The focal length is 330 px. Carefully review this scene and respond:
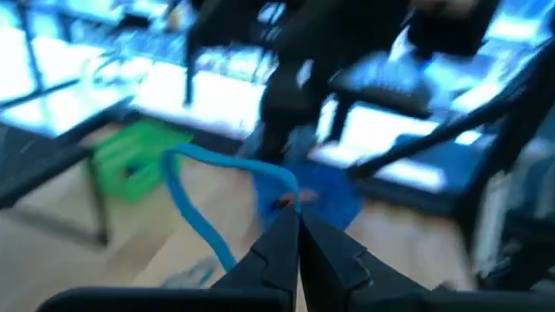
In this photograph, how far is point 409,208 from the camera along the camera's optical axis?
1.975 feet

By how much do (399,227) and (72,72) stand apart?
3.35 m

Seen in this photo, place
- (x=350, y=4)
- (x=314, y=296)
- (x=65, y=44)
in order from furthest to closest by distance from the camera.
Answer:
(x=65, y=44) → (x=350, y=4) → (x=314, y=296)

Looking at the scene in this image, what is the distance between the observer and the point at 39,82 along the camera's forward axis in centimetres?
266.9

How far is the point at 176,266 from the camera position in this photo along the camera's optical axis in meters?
0.41

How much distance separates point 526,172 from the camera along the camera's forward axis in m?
0.59

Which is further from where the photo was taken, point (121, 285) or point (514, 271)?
point (514, 271)

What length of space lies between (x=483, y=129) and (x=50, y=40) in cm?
385.7

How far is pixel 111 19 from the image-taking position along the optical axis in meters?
1.86

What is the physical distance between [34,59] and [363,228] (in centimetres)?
314.7

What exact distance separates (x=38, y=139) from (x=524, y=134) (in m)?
0.62

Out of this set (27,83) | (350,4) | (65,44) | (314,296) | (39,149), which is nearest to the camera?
(314,296)

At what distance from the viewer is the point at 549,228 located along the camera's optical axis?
577 mm

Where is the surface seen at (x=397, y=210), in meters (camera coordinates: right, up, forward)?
(0.215, -0.099, 0.593)

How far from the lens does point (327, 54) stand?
15.5cm

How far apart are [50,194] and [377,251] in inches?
19.98

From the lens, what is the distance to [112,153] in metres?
0.55

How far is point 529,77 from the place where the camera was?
450 millimetres

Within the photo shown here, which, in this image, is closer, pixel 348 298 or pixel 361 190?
pixel 348 298

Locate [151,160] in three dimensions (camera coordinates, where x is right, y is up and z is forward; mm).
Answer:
(-236, -8, 605)

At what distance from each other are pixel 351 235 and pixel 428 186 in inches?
9.33

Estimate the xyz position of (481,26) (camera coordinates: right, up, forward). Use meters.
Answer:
(0.098, 0.062, 0.161)

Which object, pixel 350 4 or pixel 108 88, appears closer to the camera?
pixel 350 4
